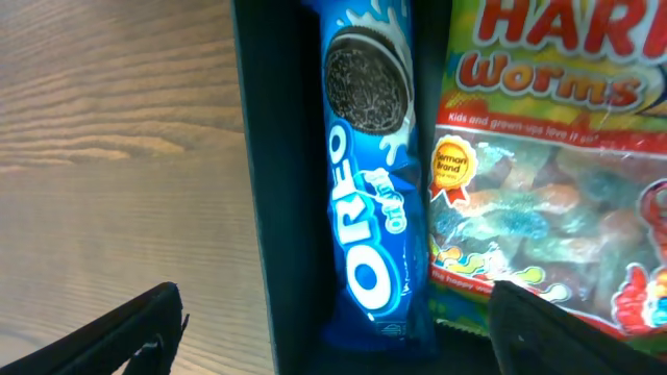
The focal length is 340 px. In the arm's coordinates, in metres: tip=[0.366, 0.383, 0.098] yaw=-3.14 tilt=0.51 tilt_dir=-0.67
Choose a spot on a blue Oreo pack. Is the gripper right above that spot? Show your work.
Blue Oreo pack: pixel (371, 188)
Where the gripper would land: (387, 248)
Gap right in the picture ≈ -0.007 m
Gap up in the picture ≈ 0.027 m
Picture right, in the arm's axes = (cos(yaw), sin(yaw)) = (cos(-3.14), sin(-3.14)) = (-1.000, -0.002)
Picture up, in the arm's axes = (-sin(yaw), cos(yaw)) = (0.002, -1.000)
Move = gap right * picture right + gap up * picture up = -0.007 * (-1.000, -0.002) + 0.027 * (0.002, -1.000) = (0.007, -0.027) m
Goal = tip + move = (0.366, 0.383) + (0.007, -0.027) = (0.373, 0.356) m
Length of the move = sqrt(0.007^2 + (-0.027)^2) = 0.028 m
Lined up (within 0.02 m)? 0.028 >= 0.02, so no
